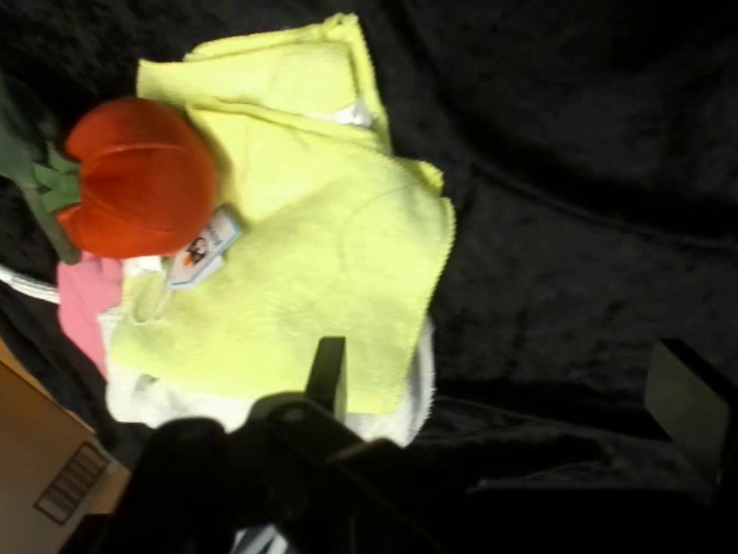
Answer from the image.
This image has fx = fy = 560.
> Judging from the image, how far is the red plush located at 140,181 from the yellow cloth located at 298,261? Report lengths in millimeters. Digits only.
82
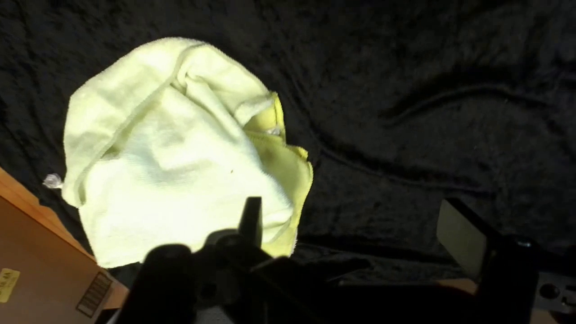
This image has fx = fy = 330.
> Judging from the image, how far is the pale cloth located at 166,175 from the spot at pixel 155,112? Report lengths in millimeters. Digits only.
61
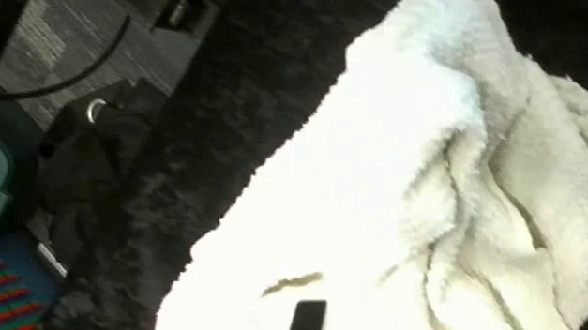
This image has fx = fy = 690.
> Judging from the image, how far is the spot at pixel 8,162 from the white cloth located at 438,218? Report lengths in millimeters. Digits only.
1357
